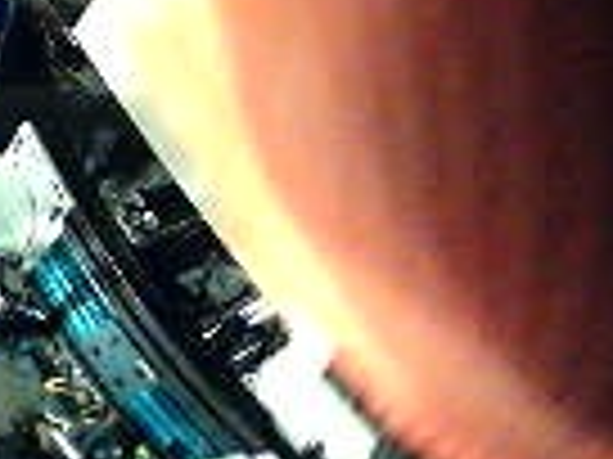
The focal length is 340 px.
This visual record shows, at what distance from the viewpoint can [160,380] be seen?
1.231 feet

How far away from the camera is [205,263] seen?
0.78m

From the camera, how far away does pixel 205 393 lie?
1.216 ft

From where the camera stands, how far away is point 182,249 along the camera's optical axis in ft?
2.54

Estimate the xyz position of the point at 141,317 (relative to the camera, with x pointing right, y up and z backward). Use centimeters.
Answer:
(-17.3, -10.8, -36.0)

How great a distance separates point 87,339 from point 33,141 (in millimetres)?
263

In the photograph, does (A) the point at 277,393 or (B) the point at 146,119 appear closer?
(B) the point at 146,119

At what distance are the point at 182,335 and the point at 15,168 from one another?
0.965ft

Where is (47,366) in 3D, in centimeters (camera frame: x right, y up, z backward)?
(-51.6, -34.9, -61.1)

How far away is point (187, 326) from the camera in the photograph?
0.39 metres

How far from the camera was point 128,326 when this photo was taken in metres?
0.36

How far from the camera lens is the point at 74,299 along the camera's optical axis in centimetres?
37.7

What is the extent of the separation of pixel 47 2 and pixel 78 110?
632 millimetres

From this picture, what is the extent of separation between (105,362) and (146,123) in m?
0.31

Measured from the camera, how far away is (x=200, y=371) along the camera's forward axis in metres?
0.37

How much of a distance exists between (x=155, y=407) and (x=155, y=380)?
2.22 inches

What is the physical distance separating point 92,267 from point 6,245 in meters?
0.12

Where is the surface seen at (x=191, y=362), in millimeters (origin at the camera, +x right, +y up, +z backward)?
(-115, -152, -365)

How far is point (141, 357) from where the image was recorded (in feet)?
1.21
